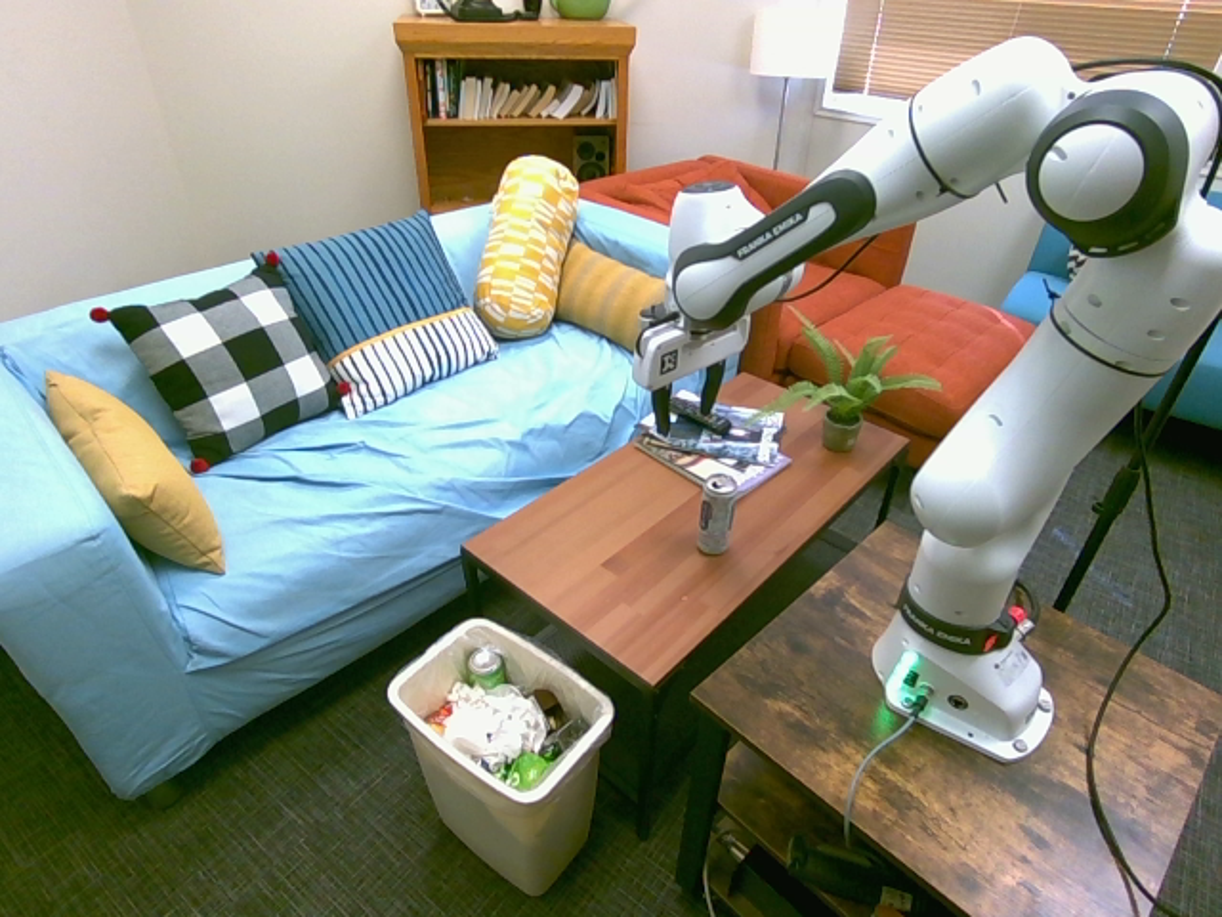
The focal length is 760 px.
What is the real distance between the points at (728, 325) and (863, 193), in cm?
20.4
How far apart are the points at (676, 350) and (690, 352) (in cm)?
2.6
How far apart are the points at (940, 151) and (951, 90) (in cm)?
4.9
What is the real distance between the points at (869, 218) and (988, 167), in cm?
10.6
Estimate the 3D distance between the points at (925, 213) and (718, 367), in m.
0.414
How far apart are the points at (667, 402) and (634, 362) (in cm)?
8.7
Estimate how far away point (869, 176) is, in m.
0.716
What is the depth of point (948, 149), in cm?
67.3
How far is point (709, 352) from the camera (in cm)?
106.4
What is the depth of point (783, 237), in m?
0.770
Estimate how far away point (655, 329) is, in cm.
99.2
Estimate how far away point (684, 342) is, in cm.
102.3
